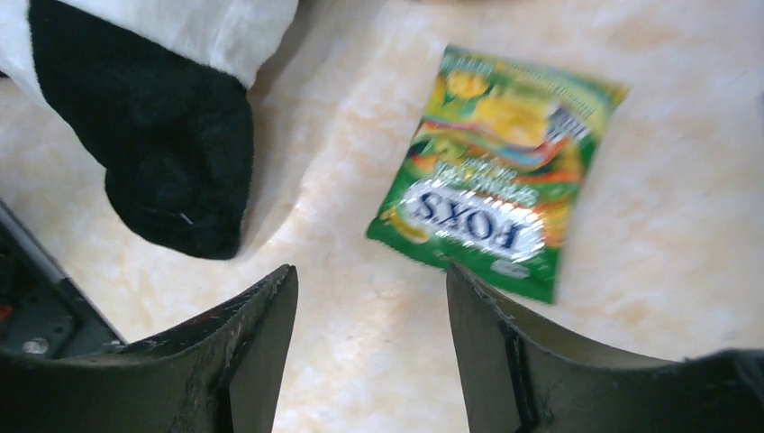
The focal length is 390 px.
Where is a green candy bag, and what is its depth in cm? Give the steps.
Pixel: (476, 209)
Edges: (415, 134), (577, 193)
Apparent span = √((577 - 415)² + (193 - 134)²) = 172 px
Actual span ≈ 12.0 cm
Distance from the camera = focal length × actual span / apparent span = 390 × 12.0 / 172 = 27.2 cm
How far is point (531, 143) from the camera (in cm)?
26.2
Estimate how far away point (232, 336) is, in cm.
8.4
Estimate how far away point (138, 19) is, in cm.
21.2
